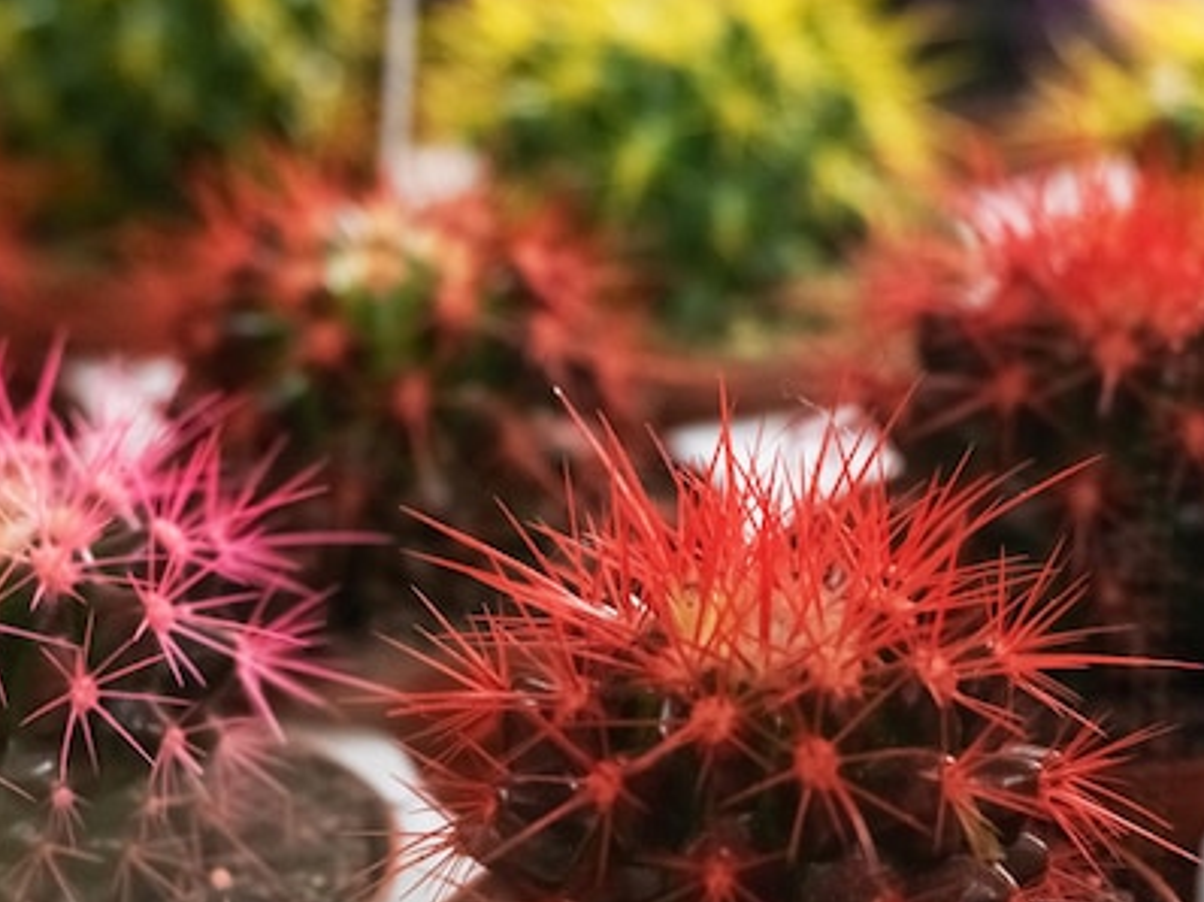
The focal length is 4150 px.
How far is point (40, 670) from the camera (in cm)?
30.4
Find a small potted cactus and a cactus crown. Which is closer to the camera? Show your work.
Small potted cactus: pixel (1178, 464), depth ≈ 33.6 cm
Cactus crown: pixel (769, 782), depth ≈ 27.4 cm
Comparison: 27.4 < 33.6
Closer to the camera: cactus crown
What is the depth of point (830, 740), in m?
0.274
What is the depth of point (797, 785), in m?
0.274
